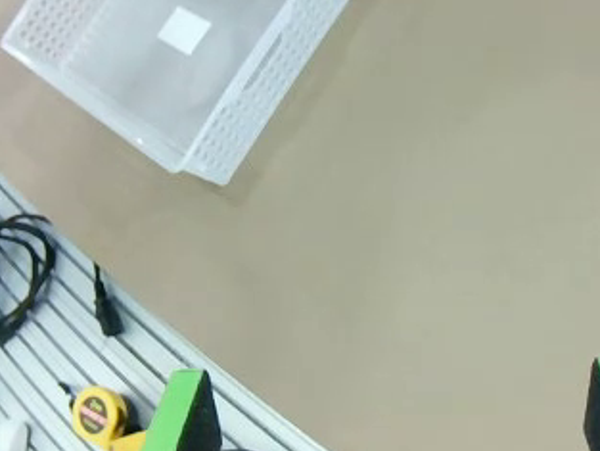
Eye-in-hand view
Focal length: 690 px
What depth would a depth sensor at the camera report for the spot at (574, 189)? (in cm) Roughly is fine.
45
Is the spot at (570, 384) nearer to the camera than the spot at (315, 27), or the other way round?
spot at (570, 384)
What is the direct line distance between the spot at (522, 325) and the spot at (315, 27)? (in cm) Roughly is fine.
28
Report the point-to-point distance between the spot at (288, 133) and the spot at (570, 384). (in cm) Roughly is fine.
29
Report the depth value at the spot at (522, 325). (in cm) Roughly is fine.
44
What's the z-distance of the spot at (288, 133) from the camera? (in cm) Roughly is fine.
55
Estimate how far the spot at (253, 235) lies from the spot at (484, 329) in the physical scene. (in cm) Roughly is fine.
19
